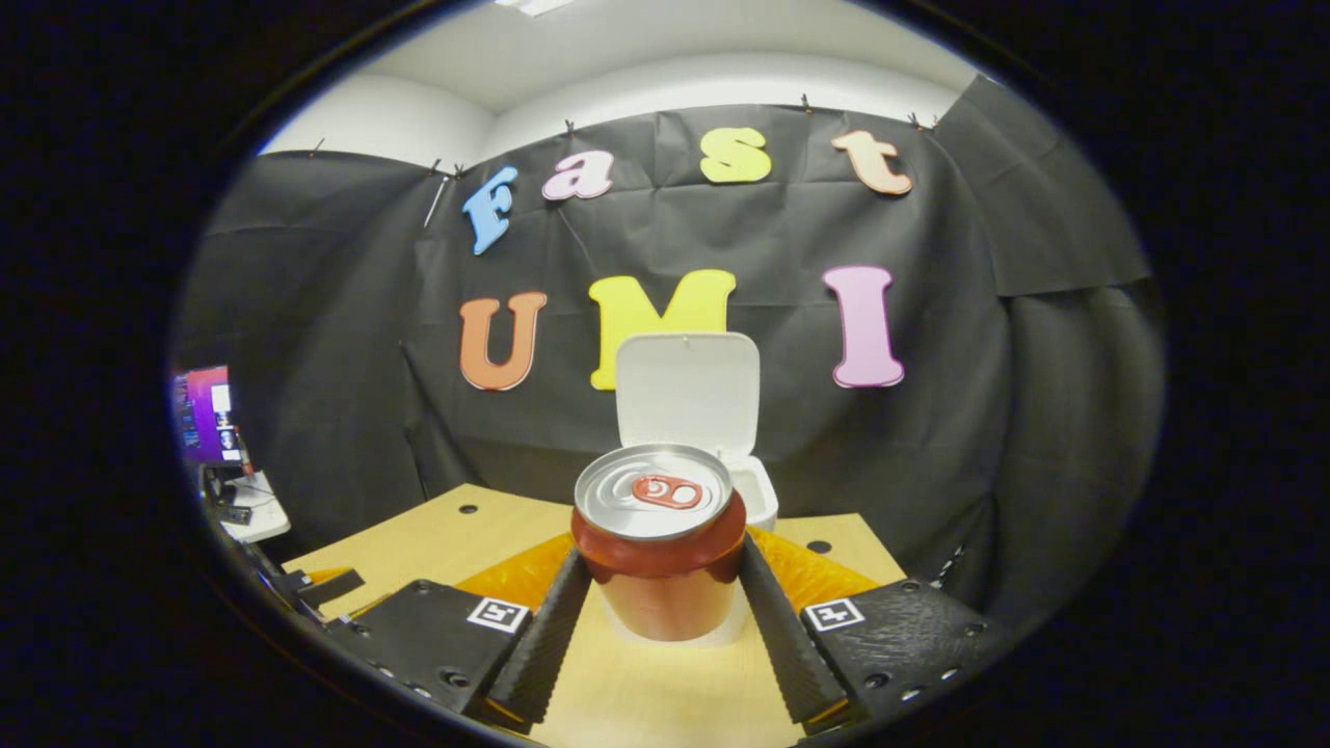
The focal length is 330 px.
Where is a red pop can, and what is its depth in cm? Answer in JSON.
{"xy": [658, 505], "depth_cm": 10.7}
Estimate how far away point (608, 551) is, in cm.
9.7
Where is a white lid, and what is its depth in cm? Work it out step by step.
Location: (686, 372)
Edge pixels: (616, 396), (757, 396)
Span in pixels = 757 - 616 = 141 px
Real span: about 19.0 cm
Depth = focal length * real span / span in pixels = 330 * 19.0 / 141 = 44.5 cm
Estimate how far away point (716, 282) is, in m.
0.71
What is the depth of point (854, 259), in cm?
61.8
